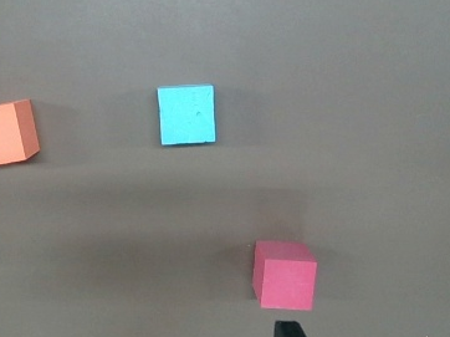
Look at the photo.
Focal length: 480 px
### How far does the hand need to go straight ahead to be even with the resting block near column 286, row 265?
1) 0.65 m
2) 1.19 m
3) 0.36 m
3

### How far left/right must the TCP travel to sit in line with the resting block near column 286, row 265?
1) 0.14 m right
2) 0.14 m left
1

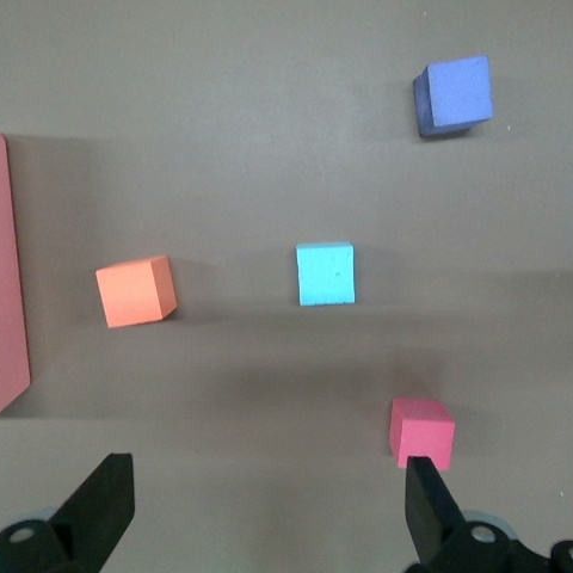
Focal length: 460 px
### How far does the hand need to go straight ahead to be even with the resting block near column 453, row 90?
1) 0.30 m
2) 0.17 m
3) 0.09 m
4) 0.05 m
1

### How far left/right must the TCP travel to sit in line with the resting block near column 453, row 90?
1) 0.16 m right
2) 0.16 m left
1

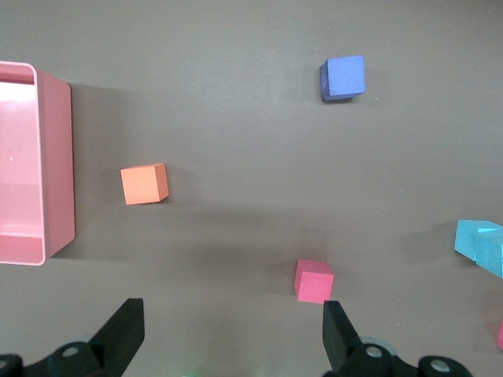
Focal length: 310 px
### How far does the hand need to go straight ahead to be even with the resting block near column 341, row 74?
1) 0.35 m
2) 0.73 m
1

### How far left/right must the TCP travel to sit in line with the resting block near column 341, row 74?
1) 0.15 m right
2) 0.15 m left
1

